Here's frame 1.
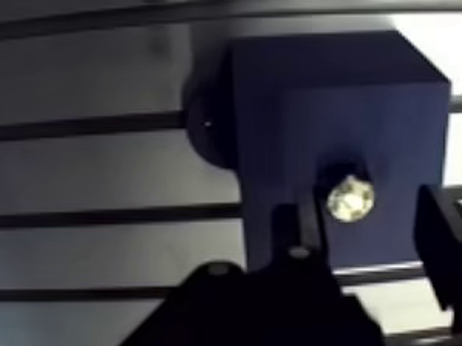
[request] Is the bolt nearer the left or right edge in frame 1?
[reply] Right.
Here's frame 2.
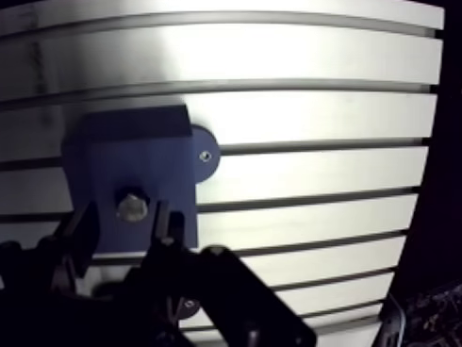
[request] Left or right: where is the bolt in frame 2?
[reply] Left.
